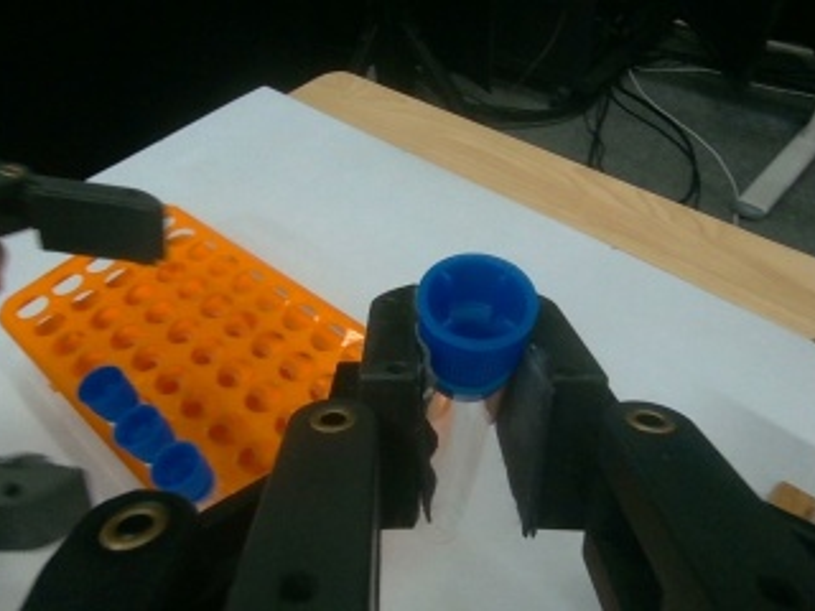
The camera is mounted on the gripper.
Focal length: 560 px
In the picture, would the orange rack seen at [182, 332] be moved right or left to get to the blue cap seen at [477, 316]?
right
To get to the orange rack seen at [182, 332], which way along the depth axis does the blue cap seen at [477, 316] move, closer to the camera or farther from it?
farther
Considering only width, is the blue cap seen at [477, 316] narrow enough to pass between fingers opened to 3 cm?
Yes.
